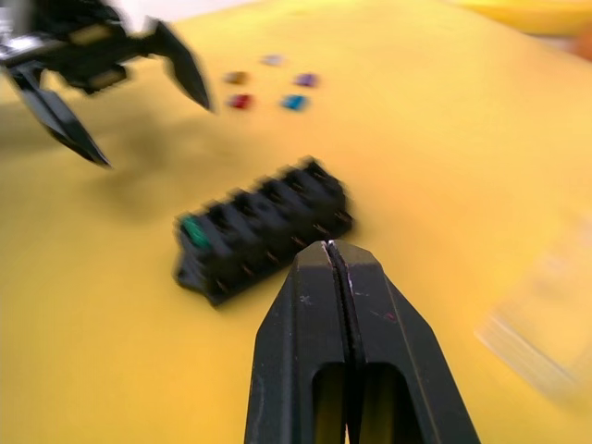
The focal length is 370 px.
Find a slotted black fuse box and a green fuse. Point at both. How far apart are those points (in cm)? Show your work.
Slotted black fuse box: at (245, 238), depth ≈ 18.0 cm
Green fuse: at (191, 227), depth ≈ 18.4 cm
Difference across the image ≈ 2.8 cm
Depth difference = 18.4 − 18.0 = 0.4 cm
Total distance = √(difference across the image² + depth difference²) = √(2.8² + 0.4²) = 2.8 cm
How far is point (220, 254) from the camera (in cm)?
17.4
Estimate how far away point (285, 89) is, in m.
0.330
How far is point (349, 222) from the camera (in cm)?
20.3
